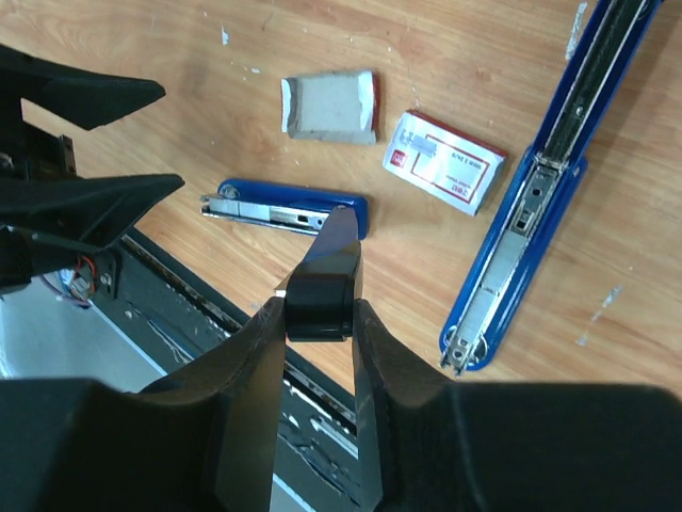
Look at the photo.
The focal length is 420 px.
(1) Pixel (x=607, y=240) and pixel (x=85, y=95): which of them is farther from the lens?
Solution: pixel (x=85, y=95)
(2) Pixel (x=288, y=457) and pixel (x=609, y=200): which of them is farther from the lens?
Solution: pixel (x=288, y=457)
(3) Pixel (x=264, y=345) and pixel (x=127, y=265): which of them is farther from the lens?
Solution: pixel (x=127, y=265)
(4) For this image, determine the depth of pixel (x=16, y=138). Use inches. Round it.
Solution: 11
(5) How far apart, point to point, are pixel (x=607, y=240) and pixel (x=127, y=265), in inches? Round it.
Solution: 19
